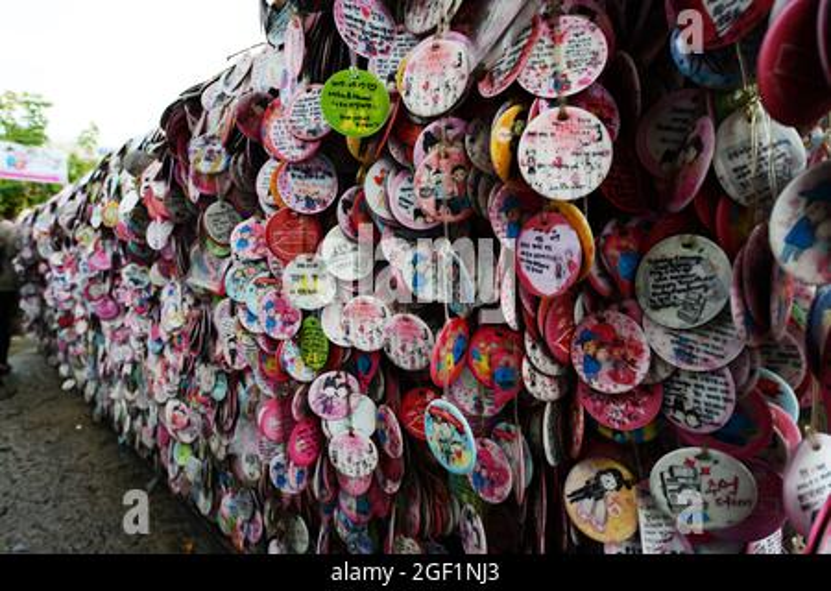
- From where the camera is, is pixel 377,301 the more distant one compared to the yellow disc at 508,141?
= Yes
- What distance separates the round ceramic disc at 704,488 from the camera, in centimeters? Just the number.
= 52.2
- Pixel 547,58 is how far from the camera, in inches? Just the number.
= 22.2
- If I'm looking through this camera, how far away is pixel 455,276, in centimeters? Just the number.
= 69.7
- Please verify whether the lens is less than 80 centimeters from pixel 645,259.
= Yes
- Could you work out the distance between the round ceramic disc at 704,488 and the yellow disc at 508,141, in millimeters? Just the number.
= 352
